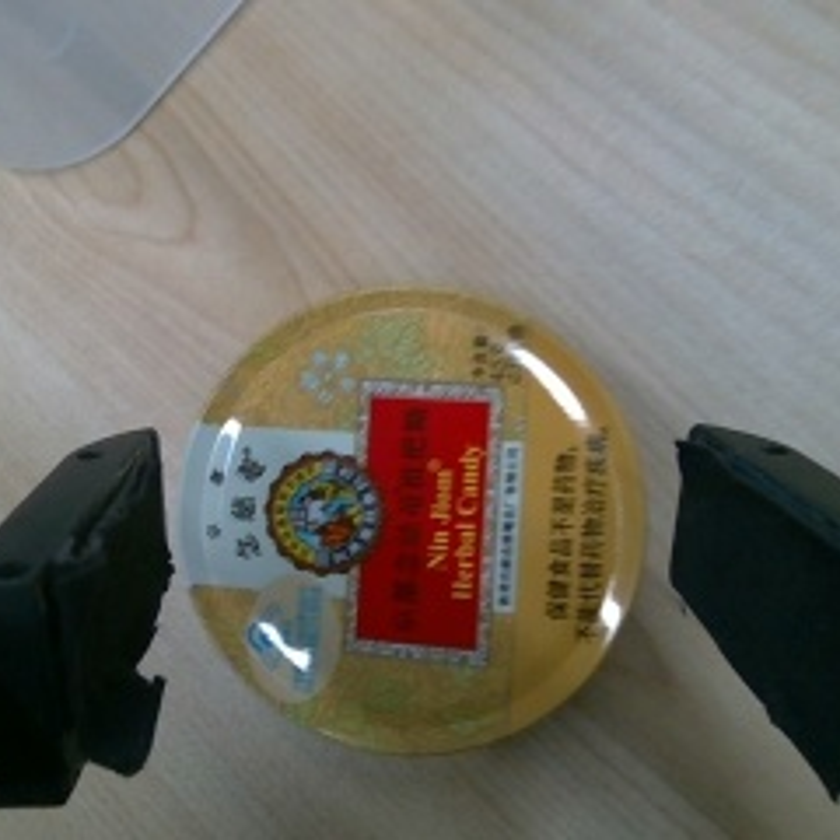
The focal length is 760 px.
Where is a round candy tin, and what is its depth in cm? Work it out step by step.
Pixel: (414, 509)
Edge pixels: (183, 521), (642, 521)
Size in the image = 642 - 183 = 459 px
Real size ≈ 6.8 cm
Depth = focal length * real size / size in the image = 760 * 6.8 / 459 = 11.3 cm
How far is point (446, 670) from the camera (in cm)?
11.1
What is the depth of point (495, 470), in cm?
11.1
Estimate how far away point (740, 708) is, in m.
0.124
